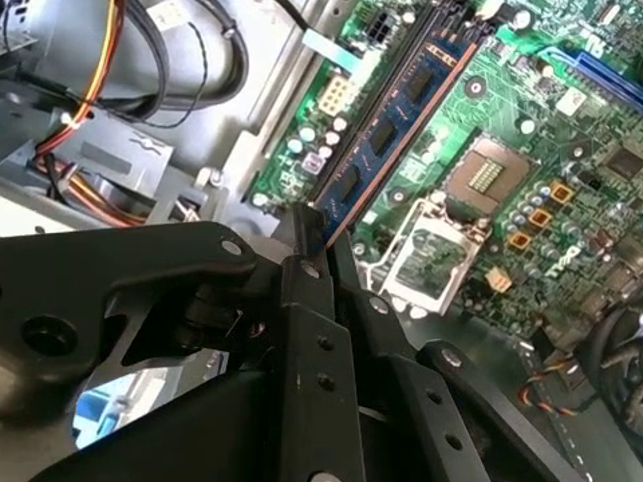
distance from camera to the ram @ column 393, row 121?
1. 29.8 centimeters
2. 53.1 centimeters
1. 29.8 centimeters
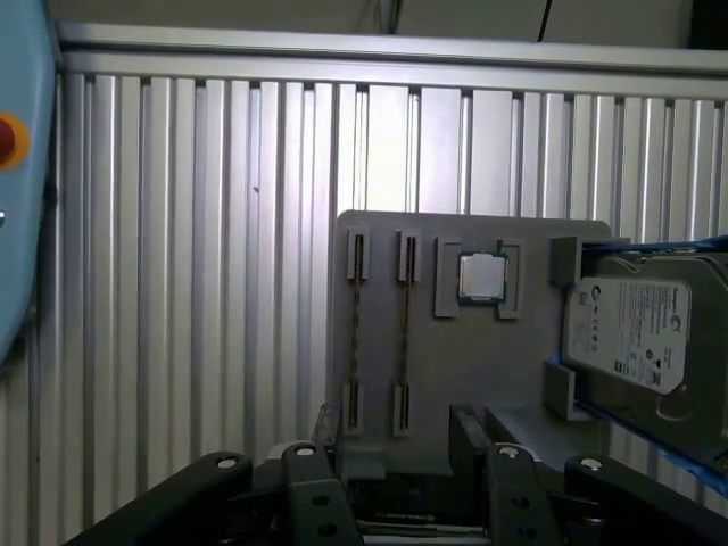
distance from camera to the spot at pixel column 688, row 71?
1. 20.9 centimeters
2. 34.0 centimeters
2. 34.0 centimeters
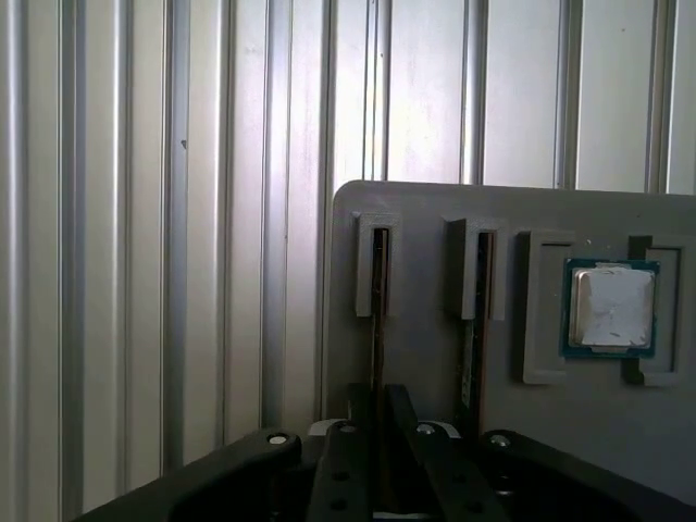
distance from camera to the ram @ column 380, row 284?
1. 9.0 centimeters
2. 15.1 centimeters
2. 15.1 centimeters
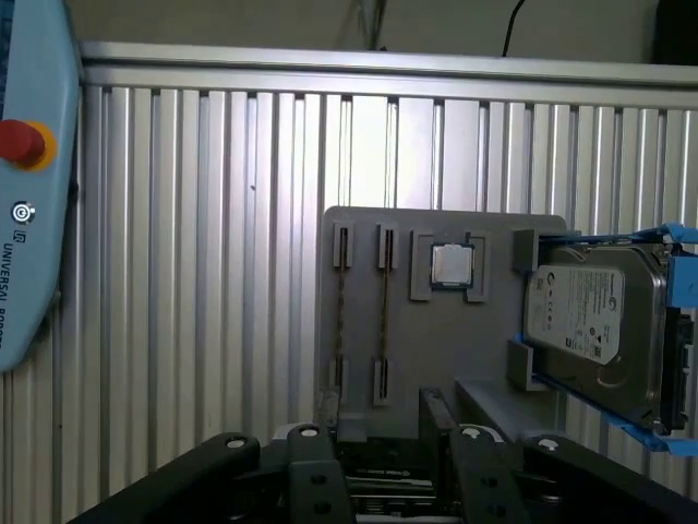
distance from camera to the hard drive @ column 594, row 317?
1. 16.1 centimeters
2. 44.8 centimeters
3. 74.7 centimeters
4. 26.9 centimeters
4. 26.9 centimeters
